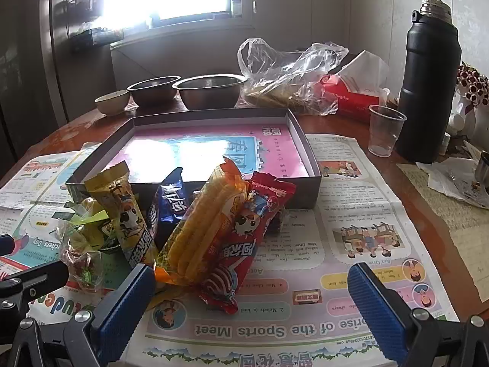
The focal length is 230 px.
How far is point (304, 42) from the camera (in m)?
1.187
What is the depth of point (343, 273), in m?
0.180
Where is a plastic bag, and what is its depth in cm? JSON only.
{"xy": [284, 79], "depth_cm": 39.3}
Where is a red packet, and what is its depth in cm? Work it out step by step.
Position in the image: (267, 194)
Endpoints: (214, 305), (275, 178)
Apparent size = sqrt((275 - 214)^2 + (305 - 178)^2) = 141 px
Actual size: about 10.7 cm
Distance = focal length * actual size / apparent size = 230 * 10.7 / 141 = 17.5 cm
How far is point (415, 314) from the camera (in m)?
0.061
